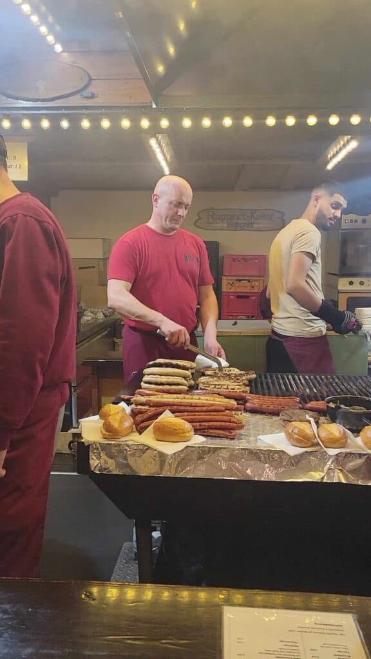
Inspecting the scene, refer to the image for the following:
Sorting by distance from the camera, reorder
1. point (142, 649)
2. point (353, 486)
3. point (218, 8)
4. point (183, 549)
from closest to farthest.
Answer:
point (142, 649), point (353, 486), point (183, 549), point (218, 8)

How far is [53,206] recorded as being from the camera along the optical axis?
2.95 meters

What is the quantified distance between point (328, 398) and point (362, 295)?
173 centimetres

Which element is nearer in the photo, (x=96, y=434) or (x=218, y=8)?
(x=96, y=434)

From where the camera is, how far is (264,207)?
2902 mm

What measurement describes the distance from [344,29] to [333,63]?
6.2 inches

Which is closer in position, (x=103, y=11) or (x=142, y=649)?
(x=142, y=649)

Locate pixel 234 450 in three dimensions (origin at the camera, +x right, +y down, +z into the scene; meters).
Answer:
(0.13, 0.31, 1.21)

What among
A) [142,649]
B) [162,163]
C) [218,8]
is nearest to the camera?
[142,649]

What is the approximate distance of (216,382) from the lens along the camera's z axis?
174cm

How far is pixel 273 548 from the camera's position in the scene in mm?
1753

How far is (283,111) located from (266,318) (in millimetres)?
1186

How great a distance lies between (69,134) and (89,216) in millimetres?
494

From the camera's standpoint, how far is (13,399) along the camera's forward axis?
3.80 ft

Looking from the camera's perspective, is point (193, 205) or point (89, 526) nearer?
point (89, 526)

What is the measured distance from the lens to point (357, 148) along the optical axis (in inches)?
107

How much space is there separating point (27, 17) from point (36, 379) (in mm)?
1853

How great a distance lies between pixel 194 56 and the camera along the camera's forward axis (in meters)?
2.40

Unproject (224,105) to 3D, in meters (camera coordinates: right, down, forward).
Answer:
(0.21, -1.18, 2.49)

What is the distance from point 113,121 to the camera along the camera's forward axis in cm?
254

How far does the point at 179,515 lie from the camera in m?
1.35

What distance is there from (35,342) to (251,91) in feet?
6.48

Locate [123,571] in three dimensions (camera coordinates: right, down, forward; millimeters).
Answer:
(-255, 1004, 1954)
